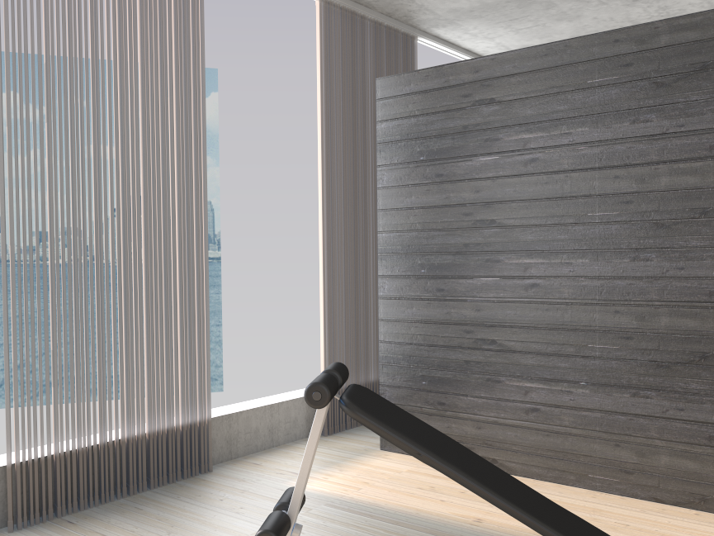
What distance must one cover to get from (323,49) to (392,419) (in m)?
2.94

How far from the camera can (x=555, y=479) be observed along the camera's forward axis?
3603 millimetres

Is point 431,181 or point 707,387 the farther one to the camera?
point 431,181

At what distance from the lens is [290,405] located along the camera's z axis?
14.5ft

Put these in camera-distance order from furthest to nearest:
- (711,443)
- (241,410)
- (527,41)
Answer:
(527,41) → (241,410) → (711,443)

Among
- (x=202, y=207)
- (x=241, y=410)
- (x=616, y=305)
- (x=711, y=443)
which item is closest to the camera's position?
(x=711, y=443)

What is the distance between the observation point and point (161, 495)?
11.3ft

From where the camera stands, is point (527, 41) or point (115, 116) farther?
point (527, 41)

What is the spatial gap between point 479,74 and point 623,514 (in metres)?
2.21

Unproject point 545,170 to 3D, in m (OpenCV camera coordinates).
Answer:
(0.92, -0.47, 3.61)

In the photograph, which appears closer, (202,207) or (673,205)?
(673,205)

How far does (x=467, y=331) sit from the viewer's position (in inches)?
153

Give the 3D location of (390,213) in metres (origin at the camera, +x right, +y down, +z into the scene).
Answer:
(0.19, -0.31, 4.18)

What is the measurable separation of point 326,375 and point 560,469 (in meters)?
1.81

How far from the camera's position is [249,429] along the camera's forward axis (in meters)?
4.15

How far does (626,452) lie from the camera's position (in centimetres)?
340

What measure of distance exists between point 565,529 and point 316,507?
1.37 metres

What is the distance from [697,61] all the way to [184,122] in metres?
2.40

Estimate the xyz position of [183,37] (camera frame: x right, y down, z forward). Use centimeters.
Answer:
(-88, -117, 371)

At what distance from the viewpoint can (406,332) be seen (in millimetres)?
4120

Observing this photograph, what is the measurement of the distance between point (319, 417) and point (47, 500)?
159cm

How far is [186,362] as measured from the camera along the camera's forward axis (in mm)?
3694

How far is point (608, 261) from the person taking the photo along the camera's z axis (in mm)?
3433
